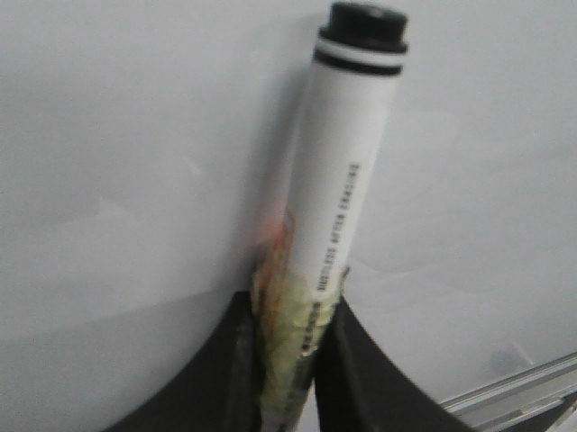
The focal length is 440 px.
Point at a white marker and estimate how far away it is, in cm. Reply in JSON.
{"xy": [359, 49], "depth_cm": 7.0}
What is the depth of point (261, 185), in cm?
10.1
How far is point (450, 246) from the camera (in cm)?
14.3
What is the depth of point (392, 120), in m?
0.10
